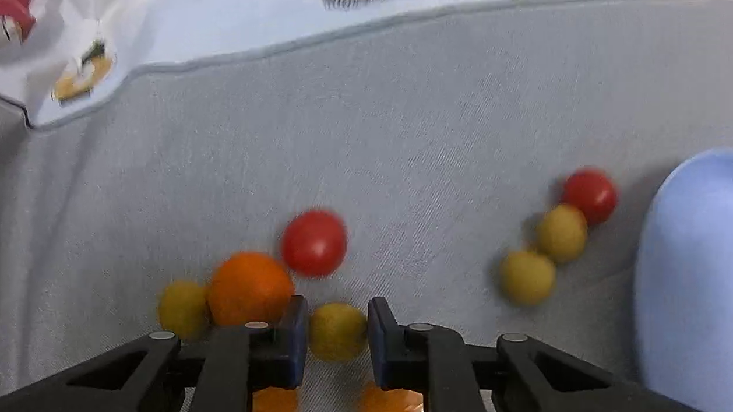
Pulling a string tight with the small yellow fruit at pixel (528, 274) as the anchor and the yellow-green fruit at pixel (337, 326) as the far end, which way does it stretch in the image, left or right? Left.
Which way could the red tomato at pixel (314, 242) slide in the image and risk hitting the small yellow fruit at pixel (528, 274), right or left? Right.
